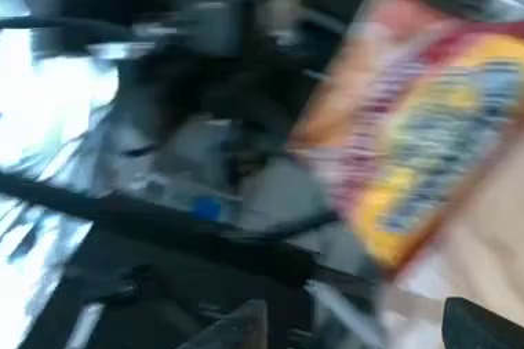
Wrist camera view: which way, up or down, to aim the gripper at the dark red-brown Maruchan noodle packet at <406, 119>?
Up.
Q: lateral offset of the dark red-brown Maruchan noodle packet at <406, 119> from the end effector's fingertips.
Right 42 mm.
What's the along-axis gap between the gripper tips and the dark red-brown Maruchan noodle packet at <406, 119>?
About 158 mm.
